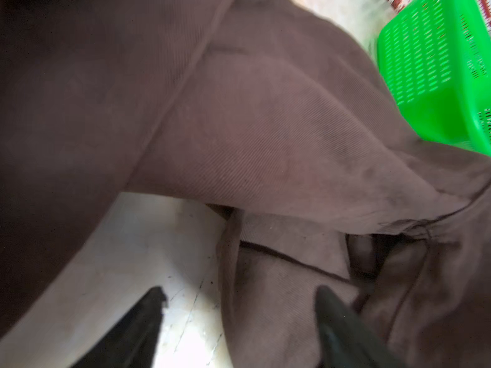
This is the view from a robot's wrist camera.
Figure out whether the basket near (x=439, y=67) lies left or right of the hand.
Right
How big is the gap between the gripper tips and the cloth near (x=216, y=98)?
9 centimeters
i need the depth for the basket
25 centimeters
Using the camera on the wrist, should the hand be nudged up or down to point right at the basket?
Up
